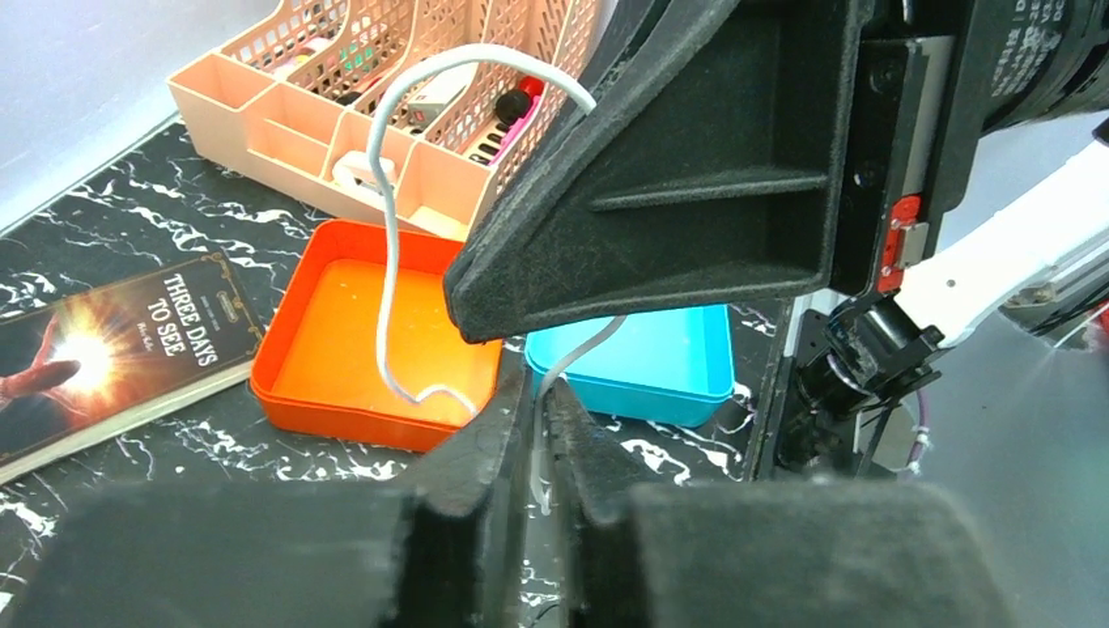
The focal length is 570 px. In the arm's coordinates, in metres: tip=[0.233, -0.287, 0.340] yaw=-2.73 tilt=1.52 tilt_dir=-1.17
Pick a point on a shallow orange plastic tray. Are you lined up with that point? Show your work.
Shallow orange plastic tray: pixel (317, 385)
Where the gripper would land if lowered vertically: (535, 386)
Error right in the image: about -0.137 m
Error up in the image: about 0.166 m
Image right, in the arm's axes = (cos(yaw), sin(yaw)) = (cos(-2.73), sin(-2.73)) = (-0.916, -0.400)
Image up, in the arm's axes = (-sin(yaw), cos(yaw)) = (0.400, -0.916)
Move = error right * image right + error up * image up = -0.137 * (-0.916, -0.400) + 0.166 * (0.400, -0.916) = (0.192, -0.097) m
Target = tip + move = (0.233, -0.287) + (0.192, -0.097) = (0.425, -0.384) m
Distance to move = sqrt(0.192^2 + (-0.097)^2) = 0.215 m
Lined up (within 0.02 m)? 0.215 >= 0.02, so no
